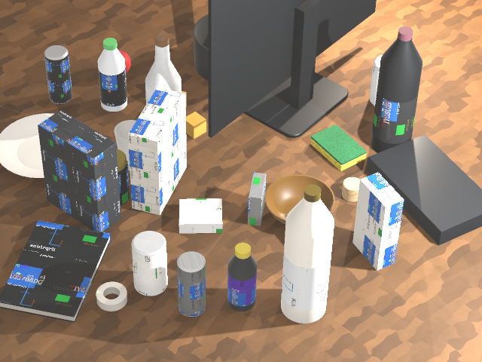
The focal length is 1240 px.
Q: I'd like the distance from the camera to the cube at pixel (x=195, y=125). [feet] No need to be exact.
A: 9 feet
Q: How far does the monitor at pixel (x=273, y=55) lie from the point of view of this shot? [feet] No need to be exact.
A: 9 feet
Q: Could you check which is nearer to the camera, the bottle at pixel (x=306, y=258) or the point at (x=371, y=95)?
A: the bottle at pixel (x=306, y=258)
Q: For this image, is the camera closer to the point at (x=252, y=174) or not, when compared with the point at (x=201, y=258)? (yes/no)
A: no
